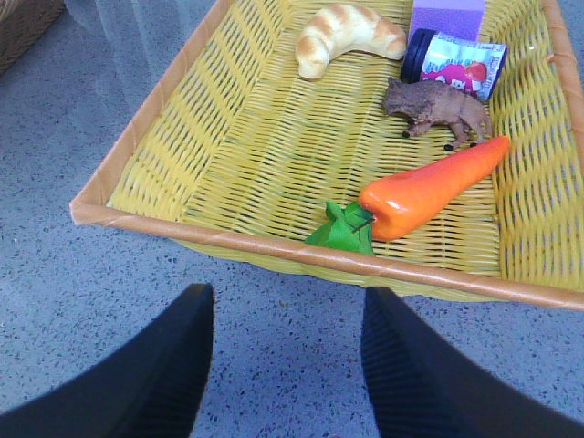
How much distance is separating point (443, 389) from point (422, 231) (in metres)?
0.246

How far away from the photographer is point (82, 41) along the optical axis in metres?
0.475

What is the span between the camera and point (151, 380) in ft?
0.231

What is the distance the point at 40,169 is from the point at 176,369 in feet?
1.160

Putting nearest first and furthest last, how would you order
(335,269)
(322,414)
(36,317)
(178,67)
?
(335,269)
(322,414)
(36,317)
(178,67)

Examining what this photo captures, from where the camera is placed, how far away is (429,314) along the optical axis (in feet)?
0.935

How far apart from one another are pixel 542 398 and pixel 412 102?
0.750ft

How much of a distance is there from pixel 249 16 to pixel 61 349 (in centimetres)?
31.4

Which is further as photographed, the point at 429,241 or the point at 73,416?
the point at 429,241

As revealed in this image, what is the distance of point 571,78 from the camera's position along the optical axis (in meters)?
0.325

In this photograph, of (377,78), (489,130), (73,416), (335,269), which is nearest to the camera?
(73,416)

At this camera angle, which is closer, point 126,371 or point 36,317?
point 126,371

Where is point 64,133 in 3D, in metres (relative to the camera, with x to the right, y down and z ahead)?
(-0.196, -0.065, 0.395)

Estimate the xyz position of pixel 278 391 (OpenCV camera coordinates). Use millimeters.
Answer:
(-6, 104, 256)

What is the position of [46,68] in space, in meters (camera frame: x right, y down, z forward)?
(-0.239, -0.137, 0.447)

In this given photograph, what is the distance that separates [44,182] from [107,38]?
0.199m

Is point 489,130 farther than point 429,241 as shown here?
Yes

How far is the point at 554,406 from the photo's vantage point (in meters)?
0.251

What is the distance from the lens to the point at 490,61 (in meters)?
0.367

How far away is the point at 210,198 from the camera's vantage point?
33.2 centimetres

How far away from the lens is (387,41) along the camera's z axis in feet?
1.409

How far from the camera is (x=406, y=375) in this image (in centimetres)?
7.4

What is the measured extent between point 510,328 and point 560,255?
0.197 feet
